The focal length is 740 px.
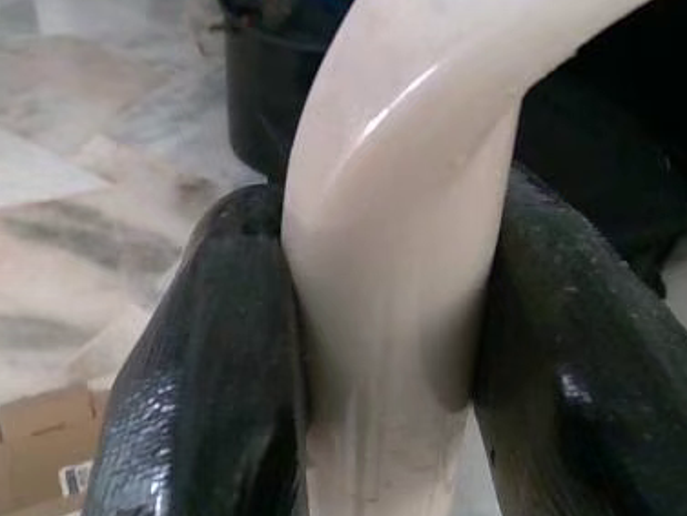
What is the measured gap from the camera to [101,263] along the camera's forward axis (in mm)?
1014

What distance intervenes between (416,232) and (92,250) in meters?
1.030

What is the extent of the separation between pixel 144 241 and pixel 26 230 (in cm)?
17.0

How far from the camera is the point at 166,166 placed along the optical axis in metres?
1.177

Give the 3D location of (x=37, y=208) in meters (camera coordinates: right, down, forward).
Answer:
(-0.454, -0.073, 1.067)

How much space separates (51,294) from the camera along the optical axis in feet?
3.161

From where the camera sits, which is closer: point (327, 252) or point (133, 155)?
point (327, 252)

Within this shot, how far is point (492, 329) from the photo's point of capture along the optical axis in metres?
0.076

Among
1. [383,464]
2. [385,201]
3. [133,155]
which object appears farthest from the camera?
[133,155]

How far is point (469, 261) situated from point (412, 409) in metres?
0.022

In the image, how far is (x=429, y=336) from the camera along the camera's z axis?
7.3 cm

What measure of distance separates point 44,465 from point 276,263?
2.703ft

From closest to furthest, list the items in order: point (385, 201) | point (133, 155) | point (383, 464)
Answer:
point (385, 201) < point (383, 464) < point (133, 155)

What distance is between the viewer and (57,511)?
766 millimetres

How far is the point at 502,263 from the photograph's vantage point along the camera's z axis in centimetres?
7.3

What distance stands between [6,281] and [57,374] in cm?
17.2

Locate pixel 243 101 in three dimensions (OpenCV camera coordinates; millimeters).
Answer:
(-154, -241, 1116)

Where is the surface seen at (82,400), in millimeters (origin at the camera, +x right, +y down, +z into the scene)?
(-305, 166, 855)

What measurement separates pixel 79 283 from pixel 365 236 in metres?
0.990

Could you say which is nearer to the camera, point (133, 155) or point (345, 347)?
point (345, 347)

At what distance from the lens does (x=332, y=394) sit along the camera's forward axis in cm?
8.2

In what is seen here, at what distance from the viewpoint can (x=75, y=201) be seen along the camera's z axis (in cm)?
109.2

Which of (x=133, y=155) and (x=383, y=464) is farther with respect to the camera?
(x=133, y=155)
